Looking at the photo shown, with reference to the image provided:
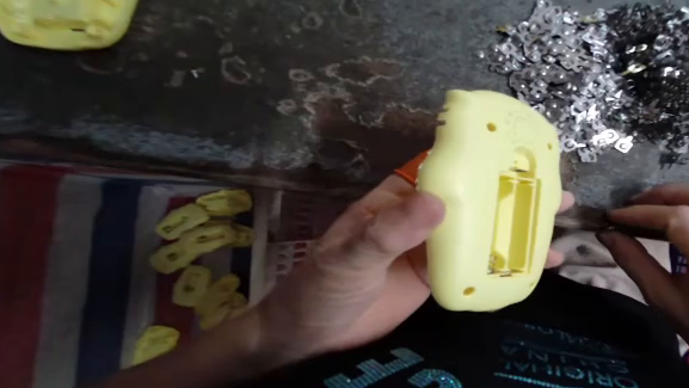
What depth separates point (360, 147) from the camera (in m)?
0.243

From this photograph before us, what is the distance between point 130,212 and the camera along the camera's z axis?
1069mm

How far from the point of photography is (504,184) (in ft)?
0.486

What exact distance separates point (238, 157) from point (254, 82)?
58 millimetres

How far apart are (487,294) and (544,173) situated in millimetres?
72

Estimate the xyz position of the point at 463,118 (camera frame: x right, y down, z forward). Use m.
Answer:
(0.041, -0.037, 0.139)

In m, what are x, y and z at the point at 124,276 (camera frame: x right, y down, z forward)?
(-0.424, 0.236, 1.061)

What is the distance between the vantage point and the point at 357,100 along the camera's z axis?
24.9cm

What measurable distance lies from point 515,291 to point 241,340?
0.397ft

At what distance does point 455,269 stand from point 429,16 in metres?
0.211

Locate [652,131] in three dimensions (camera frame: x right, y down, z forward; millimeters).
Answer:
(177, -53, 187)

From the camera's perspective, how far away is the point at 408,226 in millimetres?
131

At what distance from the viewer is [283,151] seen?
257mm

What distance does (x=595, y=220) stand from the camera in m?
0.192

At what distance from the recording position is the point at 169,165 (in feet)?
0.912

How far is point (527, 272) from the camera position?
0.146 meters
